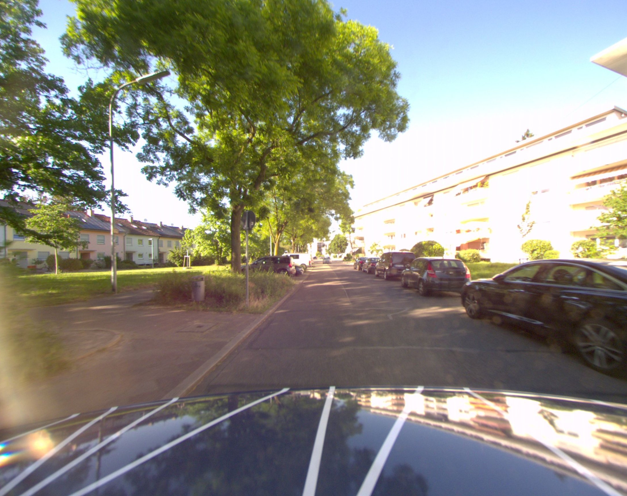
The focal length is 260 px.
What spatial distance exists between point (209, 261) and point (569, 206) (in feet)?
166

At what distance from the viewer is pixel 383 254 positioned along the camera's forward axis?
50499 mm

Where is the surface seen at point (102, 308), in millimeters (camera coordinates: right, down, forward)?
(-6651, 1942, 8805)

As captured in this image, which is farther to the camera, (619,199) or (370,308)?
(619,199)

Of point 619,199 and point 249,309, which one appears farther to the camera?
point 619,199

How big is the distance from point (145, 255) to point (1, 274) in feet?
186

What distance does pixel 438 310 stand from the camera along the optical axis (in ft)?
26.3

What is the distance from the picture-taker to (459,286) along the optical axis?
870cm

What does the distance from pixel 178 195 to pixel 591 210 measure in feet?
114

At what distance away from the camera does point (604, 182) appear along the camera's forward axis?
71.6 ft

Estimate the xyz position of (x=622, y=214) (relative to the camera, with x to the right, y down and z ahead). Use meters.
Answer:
(22.26, -2.38, 17.15)

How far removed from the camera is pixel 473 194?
3411 cm

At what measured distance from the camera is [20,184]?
12.8 meters

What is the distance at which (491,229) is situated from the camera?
108ft

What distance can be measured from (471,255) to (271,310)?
30861 mm

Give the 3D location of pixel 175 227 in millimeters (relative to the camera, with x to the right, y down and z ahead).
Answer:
(-33859, -4983, 68143)

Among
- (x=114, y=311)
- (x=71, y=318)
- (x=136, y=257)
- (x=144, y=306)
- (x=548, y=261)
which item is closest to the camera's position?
(x=71, y=318)

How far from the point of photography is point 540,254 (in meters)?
24.9

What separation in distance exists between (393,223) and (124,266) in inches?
1913

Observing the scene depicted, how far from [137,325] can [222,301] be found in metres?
2.23

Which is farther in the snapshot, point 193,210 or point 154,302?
point 193,210

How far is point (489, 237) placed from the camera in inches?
1287

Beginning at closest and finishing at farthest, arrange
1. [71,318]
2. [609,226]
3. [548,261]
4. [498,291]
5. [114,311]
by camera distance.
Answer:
1. [498,291]
2. [71,318]
3. [114,311]
4. [609,226]
5. [548,261]
